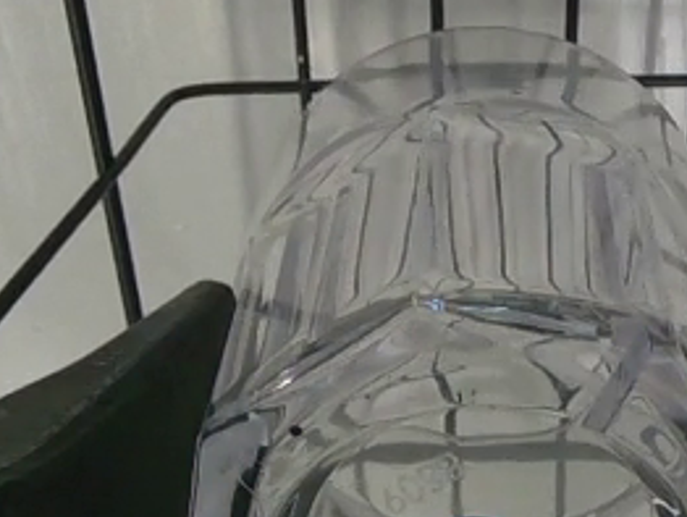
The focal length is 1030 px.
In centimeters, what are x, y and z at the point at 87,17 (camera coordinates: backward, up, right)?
(-22.6, 5.2, -5.4)

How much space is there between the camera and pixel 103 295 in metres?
0.265

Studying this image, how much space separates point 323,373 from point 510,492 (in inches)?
0.94

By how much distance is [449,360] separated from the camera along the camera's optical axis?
0.104m

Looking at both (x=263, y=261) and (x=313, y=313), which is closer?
(x=313, y=313)

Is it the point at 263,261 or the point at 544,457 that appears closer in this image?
the point at 544,457

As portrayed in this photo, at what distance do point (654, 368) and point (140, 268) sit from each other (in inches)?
6.95

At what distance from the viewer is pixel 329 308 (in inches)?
4.38

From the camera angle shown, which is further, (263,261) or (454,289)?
(263,261)

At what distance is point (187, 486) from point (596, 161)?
2.50 inches

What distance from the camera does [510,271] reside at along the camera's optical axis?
0.356ft

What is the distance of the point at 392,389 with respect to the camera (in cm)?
10.5

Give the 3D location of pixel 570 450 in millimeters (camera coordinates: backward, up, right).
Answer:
(-107, -20, 24)

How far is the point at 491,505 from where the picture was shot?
111mm

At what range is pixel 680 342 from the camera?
106 millimetres

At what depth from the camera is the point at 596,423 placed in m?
0.105

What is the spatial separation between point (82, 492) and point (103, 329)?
173 millimetres
